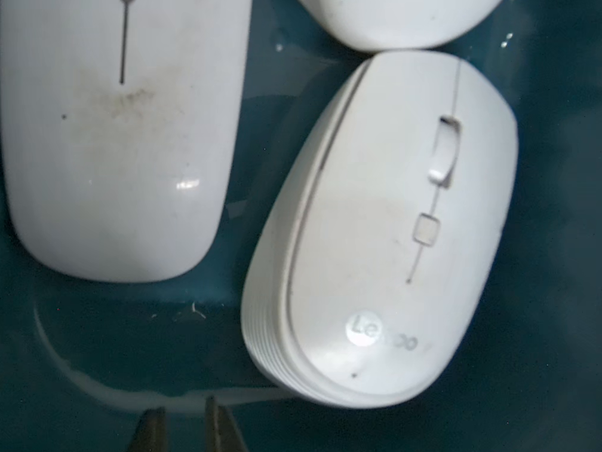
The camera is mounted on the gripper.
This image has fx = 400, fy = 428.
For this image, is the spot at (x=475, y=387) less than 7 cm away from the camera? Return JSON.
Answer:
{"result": false}
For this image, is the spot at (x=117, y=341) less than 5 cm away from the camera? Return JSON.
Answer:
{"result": false}
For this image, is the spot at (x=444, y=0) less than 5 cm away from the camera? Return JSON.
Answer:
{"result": false}
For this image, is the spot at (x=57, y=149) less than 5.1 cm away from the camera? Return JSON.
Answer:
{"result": false}
